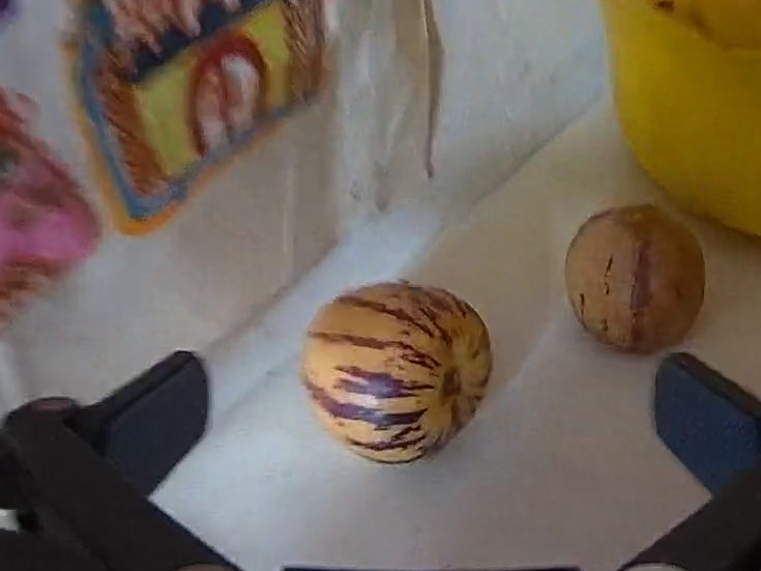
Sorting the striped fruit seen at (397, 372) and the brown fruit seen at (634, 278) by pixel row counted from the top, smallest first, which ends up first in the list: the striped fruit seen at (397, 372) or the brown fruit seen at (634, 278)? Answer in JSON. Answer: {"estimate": "the brown fruit"}
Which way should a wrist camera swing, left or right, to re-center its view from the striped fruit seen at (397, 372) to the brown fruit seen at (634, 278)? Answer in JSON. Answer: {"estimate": "right"}
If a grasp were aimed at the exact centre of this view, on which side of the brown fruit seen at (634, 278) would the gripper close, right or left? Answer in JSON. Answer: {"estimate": "left"}
